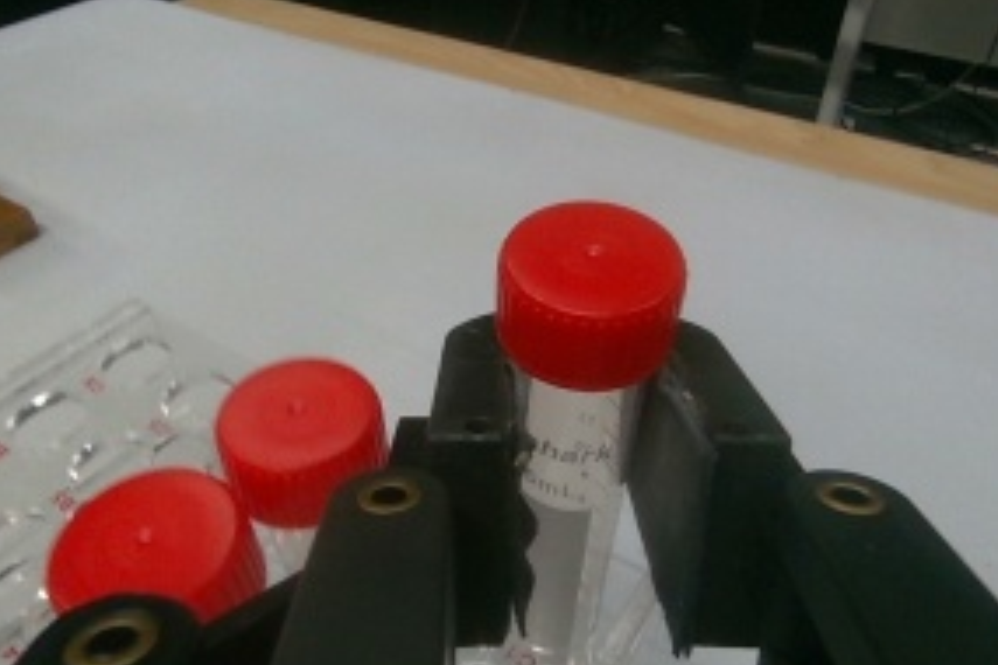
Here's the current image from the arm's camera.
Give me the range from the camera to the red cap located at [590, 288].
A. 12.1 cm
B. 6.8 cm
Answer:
B. 6.8 cm
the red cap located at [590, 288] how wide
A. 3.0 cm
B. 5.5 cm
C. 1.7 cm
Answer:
C. 1.7 cm
